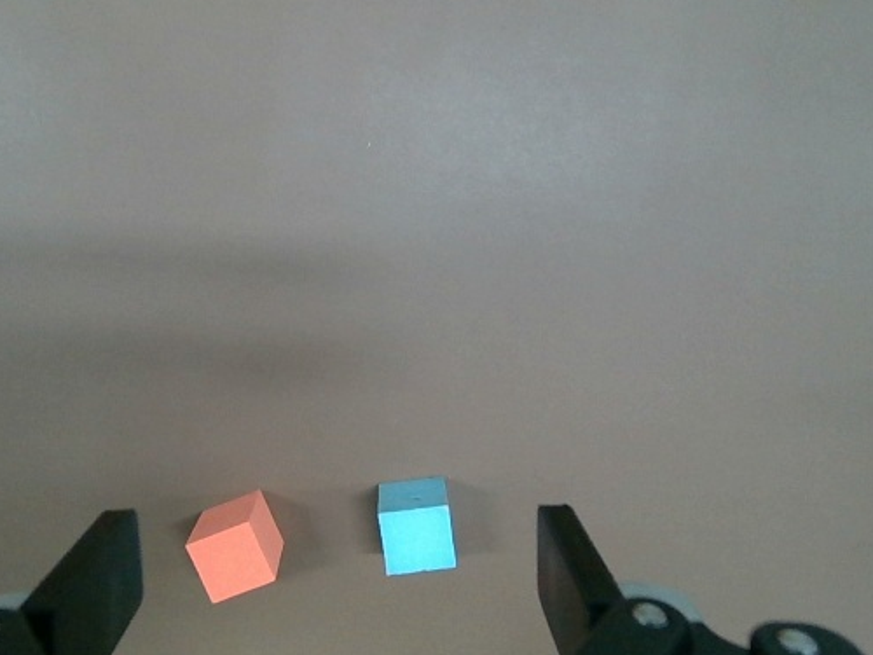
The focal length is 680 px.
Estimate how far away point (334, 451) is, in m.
0.626
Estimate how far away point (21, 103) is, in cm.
58.4
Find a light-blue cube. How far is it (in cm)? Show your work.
Location: (416, 523)
Opposite edges: (410, 481), (421, 571)
Apparent size = sqrt((421 - 410)**2 + (571 - 481)**2) = 91 px
Real size ~ 7.7 cm
Depth = focal length * real size / apparent size = 680 * 7.7 / 91 = 57.5 cm
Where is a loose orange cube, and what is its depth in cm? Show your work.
Location: (236, 544)
Opposite edges: (195, 563), (279, 530)
Apparent size = sqrt((279 - 195)**2 + (563 - 530)**2) = 90 px
Real size ~ 7.9 cm
Depth = focal length * real size / apparent size = 680 * 7.9 / 90 = 59.7 cm
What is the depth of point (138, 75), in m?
0.581
